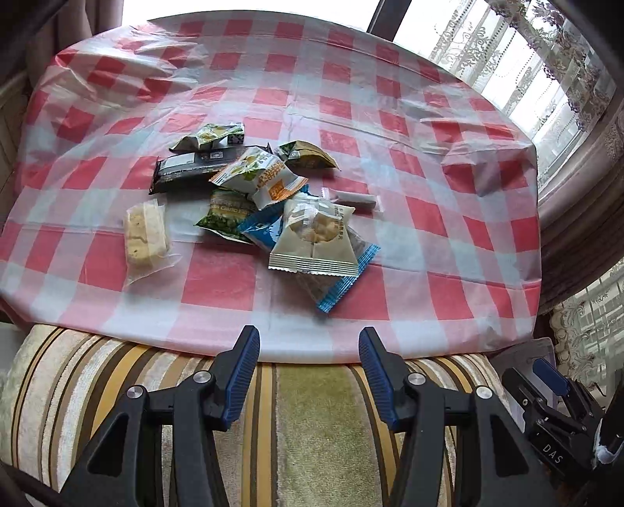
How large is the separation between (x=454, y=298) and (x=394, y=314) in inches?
3.48

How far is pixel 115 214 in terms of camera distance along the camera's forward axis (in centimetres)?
17.8

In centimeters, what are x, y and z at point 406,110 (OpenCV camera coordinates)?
(19.8, -31.9, 37.5)

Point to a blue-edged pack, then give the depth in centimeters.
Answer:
[335, 290], 18.3 centimeters

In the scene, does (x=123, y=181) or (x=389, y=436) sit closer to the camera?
(x=389, y=436)

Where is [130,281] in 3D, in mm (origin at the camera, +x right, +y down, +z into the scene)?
(-143, 10, 156)

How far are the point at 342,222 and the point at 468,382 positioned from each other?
165 mm

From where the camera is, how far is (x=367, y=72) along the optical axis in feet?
1.196

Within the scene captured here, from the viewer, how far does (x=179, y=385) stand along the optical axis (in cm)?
6.7

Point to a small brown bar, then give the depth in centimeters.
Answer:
(356, 200), 23.8 centimeters

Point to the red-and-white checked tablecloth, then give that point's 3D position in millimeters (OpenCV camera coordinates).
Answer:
(390,117), at (155, -285, 366)

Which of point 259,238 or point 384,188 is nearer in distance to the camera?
point 259,238

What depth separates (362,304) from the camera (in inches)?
7.71

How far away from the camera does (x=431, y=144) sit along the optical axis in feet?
1.172

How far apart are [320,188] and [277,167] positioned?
0.217ft

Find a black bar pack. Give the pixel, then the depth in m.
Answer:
(188, 167), 0.198 m

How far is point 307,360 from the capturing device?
15.8 cm

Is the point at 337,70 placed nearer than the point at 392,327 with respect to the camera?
No

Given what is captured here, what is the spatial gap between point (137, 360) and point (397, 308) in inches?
8.13

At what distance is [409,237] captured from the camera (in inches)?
9.78

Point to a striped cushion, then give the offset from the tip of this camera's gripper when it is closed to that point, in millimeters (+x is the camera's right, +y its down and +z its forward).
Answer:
(312, 408), offset (3, 41, -15)

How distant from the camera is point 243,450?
0.292 feet

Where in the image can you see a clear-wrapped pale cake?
[146,235]
